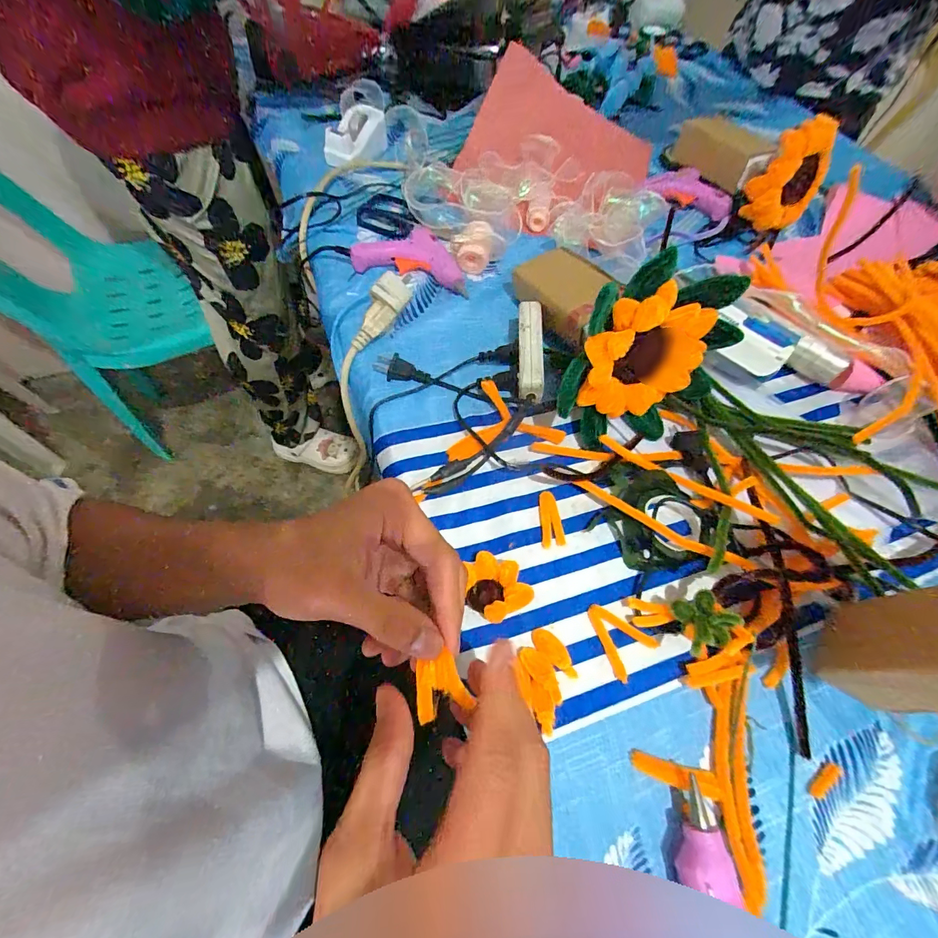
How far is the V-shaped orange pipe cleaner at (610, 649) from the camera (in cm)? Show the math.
Edge pixels: (591, 605), (624, 683)
True size ≈ 6.1 cm
Size in pixels = √((624 - 591)² + (683 - 605)²) = 85 px
Focal length ≈ 410 px
Depth = focal length · true size / size in pixels = 410 · 6.1 / 85 = 29.4 cm
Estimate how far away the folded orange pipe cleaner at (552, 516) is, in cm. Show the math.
Edge pixels: (545, 491), (554, 544)
True size ≈ 4.5 cm
Size in pixels = √((554 - 545)² + (544 - 491)²) = 54 px
Depth = focal length · true size / size in pixels = 410 · 4.5 / 54 = 34.2 cm
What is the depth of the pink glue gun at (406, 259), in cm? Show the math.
Edge pixels: (350, 251), (464, 274)
True size ≈ 13.6 cm
Size in pixels = √((464 - 350)² + (274 - 251)²) = 116 px
Depth = focal length · true size / size in pixels = 410 · 13.6 / 116 = 48.1 cm
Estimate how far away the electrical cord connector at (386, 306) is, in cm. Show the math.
Edge pixels: (402, 276), (354, 348)
True size ≈ 8.9 cm
Size in pixels = √((402 - 354)² + (348 - 276)²) = 87 px
Depth = focal length · true size / size in pixels = 410 · 8.9 / 87 = 41.9 cm
